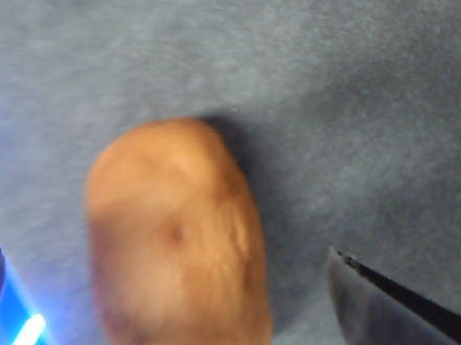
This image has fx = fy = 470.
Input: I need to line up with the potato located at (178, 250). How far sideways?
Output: right: 0.1cm
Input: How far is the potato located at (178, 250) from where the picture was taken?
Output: ~14.0cm
